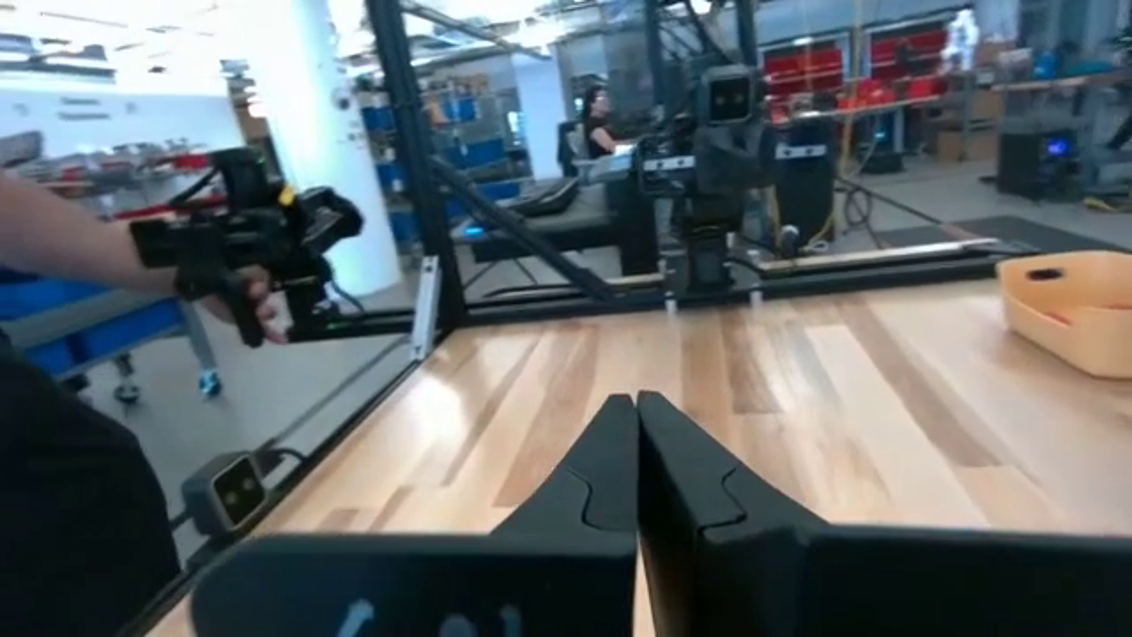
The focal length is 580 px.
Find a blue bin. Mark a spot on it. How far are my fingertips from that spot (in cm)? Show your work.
Where the fingertips would meet: pixel (631, 421), depth: about 10.9 cm
Blue bin: pixel (112, 337), depth: about 284.1 cm
Forward = object depth - fingertip depth = 284.1 - 10.9 = 273.2 cm
Right of the fingertips: about -232.6 cm
Down from the fingertips: about 5.1 cm
Total distance = sqrt(forward^2 + right^2 + down^2) = sqrt(273.2^2 + (-232.6)^2 + 5.1^2) = 358.8 cm
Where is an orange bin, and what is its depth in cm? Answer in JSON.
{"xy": [1067, 291], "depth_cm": 54.7}
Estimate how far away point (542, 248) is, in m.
0.78
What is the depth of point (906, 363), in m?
0.52
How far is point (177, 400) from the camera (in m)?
3.15
